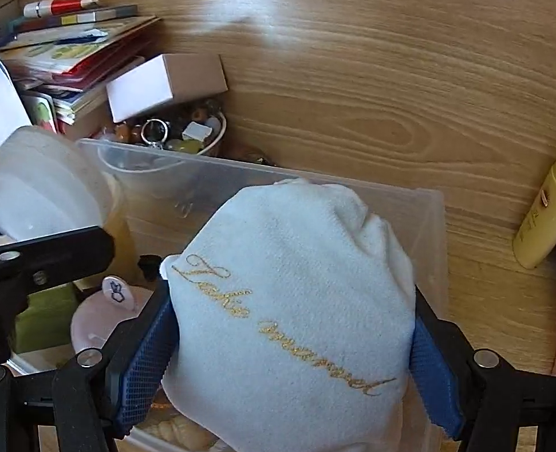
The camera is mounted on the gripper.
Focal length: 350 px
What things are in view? A white cloth item with gold lettering, a clear plastic bin, a small box, a bowl of trinkets, a stack of papers or booklets, a yellow cylindrical object and black gripper parts on a wooden surface.
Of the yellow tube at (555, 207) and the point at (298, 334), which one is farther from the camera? the yellow tube
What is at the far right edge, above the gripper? A yellow cylindrical object.
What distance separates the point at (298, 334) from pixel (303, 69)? 218 mm
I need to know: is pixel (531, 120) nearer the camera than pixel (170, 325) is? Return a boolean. false
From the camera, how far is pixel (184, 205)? 254 mm
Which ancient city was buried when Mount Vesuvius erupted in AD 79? Pompeii was buried by the eruption, along with nearby towns such as Herculaneum.
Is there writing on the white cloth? Yes, in gold stitching.
